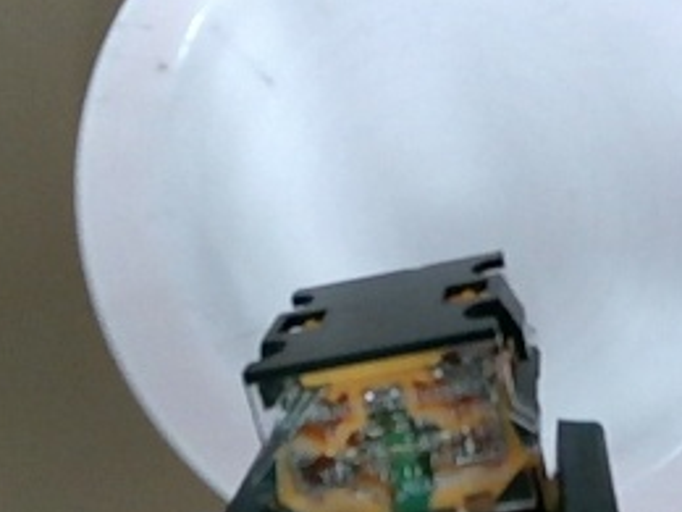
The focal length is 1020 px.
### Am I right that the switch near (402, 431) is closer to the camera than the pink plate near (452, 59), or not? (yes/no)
yes

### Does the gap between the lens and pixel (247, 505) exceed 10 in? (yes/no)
no

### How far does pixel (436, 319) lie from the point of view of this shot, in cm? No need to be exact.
about 14 cm

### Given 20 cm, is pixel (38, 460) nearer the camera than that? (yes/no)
no

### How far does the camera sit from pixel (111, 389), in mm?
about 306 mm

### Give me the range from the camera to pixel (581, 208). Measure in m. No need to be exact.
about 0.24 m

